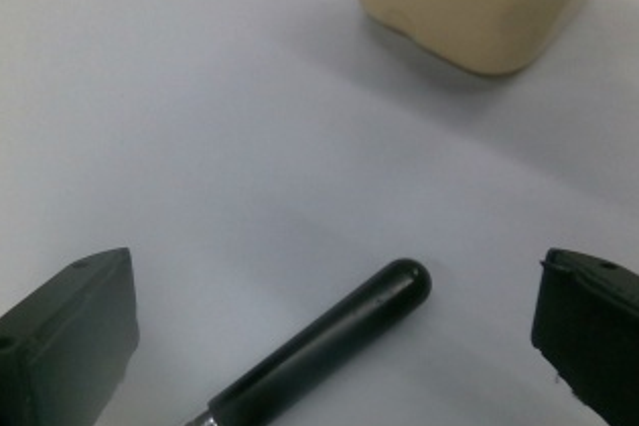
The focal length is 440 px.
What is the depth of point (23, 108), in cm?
20.0
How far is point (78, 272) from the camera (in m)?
0.081
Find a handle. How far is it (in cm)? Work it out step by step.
Position in the image: (321, 349)
Edge pixels: (260, 364), (290, 402)
Apparent span = √((290 − 260)² + (402 − 364)²) = 48 px
Physical span ≈ 1.4 cm
Distance from the camera = focal length × physical span / apparent span = 440 × 1.4 / 48 = 12.8 cm
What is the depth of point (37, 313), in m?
0.067
